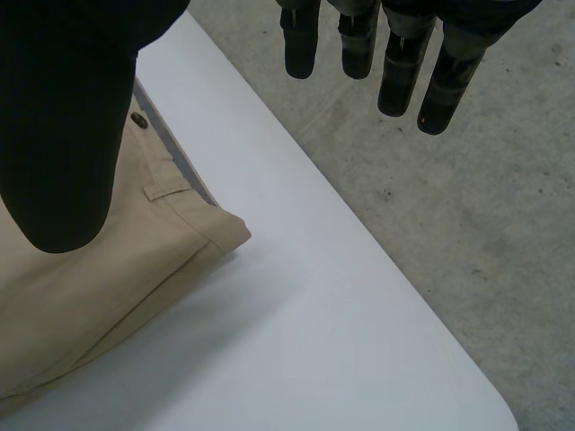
**Question:** Find the distance between the shorts @ (109, 277) and the camera.
a) 12.6 centimeters b) 45.9 centimeters c) 87.7 centimeters d) 24.0 centimeters
**Answer:** d

**Question:** What depth would a depth sensor at the camera report for the grey floor @ (467, 224)?
a) 61.1 centimeters b) 33.0 centimeters c) 17.8 centimeters d) 9.6 centimeters
**Answer:** a

**Question:** Is the spot at (324, 14) at a shallower depth than the spot at (239, 403)?
a) No b) Yes
**Answer:** a

**Question:** Camera distance of the spot at (319, 136)?
a) 71.8 centimeters b) 34.8 centimeters
**Answer:** a

**Question:** Work out how far the spot at (404, 350) is from the camera's viewpoint.
a) 21.3 centimeters b) 32.3 centimeters c) 74.6 centimeters d) 49.1 centimeters
**Answer:** d

